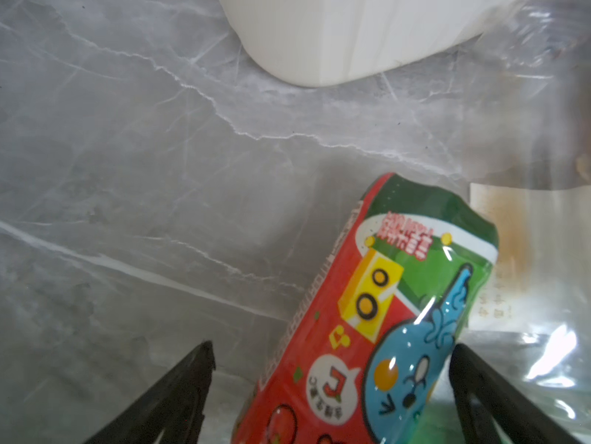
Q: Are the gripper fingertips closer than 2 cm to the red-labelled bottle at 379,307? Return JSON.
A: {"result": false}
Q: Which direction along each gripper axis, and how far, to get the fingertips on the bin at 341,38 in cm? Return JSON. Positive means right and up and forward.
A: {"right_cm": 0.7, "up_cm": 10.5, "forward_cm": 7.1}
